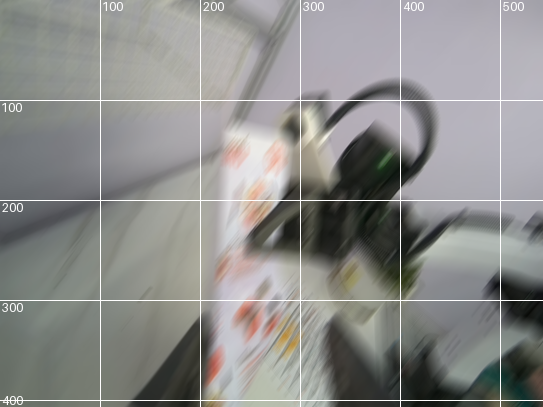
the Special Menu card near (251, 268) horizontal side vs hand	left
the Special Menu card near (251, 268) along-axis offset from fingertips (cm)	8
